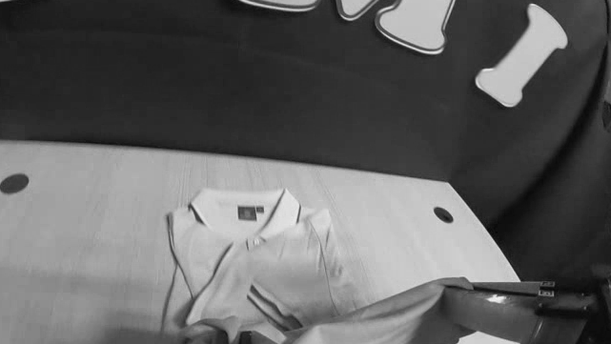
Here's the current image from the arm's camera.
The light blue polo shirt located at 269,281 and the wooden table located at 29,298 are 299 mm apart.
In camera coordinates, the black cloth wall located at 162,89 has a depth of 387 mm.
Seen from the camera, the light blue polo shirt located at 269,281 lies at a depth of 350 mm.
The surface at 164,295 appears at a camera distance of 292 mm.
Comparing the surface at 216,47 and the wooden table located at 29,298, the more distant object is the surface at 216,47.
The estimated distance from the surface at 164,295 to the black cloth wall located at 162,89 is 317 mm.
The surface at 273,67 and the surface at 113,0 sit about 235 mm from each other.
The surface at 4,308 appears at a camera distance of 178 mm.
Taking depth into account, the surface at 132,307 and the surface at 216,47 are 376 mm apart.
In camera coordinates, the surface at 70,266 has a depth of 268 mm.
